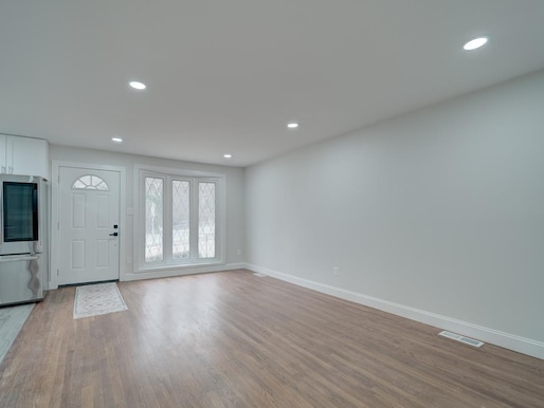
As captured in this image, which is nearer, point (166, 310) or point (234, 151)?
point (166, 310)

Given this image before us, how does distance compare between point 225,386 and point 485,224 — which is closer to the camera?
point 225,386

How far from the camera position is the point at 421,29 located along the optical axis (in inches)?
77.8

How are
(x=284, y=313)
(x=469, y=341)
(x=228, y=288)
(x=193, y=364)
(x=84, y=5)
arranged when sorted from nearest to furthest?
(x=84, y=5)
(x=193, y=364)
(x=469, y=341)
(x=284, y=313)
(x=228, y=288)

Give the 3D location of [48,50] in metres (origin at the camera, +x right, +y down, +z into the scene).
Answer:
(-1.77, -1.20, 2.08)

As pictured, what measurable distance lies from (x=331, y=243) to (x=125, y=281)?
13.1ft

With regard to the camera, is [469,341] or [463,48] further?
[469,341]

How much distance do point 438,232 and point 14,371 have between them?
14.1 feet

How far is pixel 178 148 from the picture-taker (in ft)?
16.0

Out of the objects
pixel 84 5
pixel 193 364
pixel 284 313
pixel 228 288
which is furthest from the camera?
pixel 228 288

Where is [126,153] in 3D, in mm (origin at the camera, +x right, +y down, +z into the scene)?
(-2906, -980, 5193)

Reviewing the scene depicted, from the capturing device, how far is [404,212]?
3.41 metres

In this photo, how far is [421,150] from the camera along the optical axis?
10.8 feet

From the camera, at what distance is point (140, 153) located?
5.22 meters

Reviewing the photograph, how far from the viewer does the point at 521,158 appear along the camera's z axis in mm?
2597

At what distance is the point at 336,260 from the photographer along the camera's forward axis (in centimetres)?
424

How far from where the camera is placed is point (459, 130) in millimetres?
2993

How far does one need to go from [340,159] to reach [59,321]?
14.5 feet

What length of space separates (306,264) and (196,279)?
2.29m

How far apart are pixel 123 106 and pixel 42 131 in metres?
1.89

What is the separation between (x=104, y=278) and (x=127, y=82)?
392 centimetres

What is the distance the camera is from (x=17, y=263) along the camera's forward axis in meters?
3.66

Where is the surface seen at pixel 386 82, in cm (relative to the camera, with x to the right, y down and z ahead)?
(112, -117, 270)
